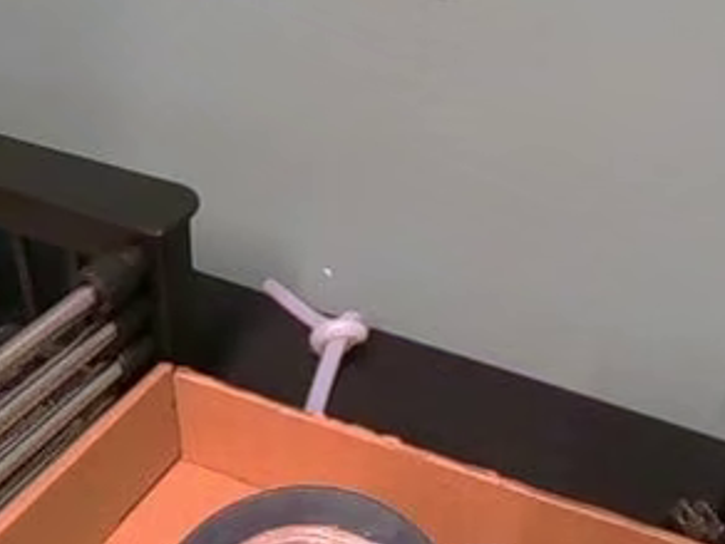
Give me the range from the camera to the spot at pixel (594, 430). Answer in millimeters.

It's roughly 357 millimeters from the lens.

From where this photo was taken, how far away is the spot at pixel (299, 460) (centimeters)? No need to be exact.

Maybe 31 centimeters.

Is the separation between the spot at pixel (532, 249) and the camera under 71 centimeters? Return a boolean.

True

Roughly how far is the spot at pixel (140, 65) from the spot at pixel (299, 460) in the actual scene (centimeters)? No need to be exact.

Roughly 20 centimeters.

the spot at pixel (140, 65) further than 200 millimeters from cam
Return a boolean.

True

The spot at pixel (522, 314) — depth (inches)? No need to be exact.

15 inches.

